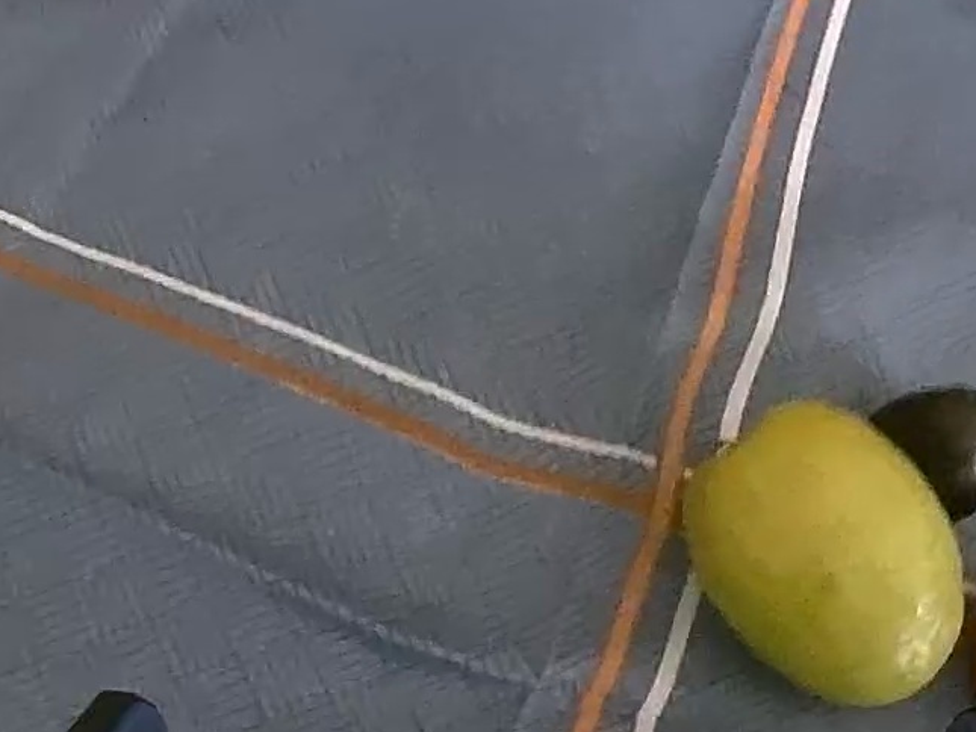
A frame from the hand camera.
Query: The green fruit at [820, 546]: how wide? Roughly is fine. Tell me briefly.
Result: The green fruit at [820, 546] measures 4 cm across.
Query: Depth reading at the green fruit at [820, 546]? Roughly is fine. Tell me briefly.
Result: Measured from the camera, the green fruit at [820, 546] is 13 cm away.
